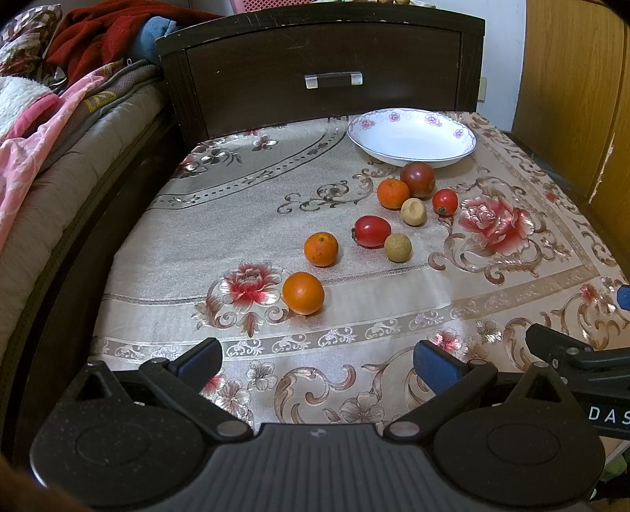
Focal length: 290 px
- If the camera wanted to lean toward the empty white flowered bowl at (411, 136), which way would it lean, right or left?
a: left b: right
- b
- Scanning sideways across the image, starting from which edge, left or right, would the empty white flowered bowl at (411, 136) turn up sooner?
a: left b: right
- b
